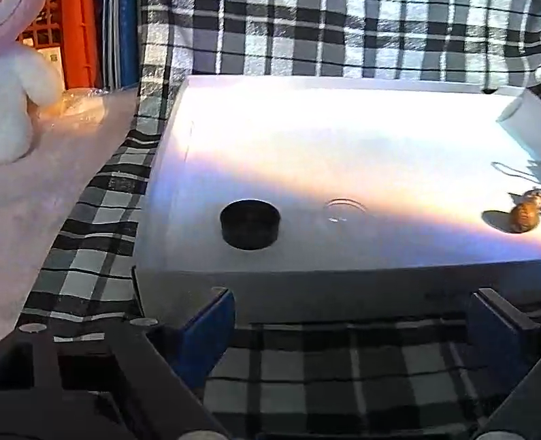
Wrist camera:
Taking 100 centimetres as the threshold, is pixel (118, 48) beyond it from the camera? nope
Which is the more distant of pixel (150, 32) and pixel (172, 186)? Pixel (150, 32).
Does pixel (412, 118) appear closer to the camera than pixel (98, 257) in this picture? nope
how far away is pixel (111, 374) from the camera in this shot Approximately 9.0 centimetres.
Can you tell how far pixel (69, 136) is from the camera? Pixel (69, 136) sits about 38.8 centimetres away.
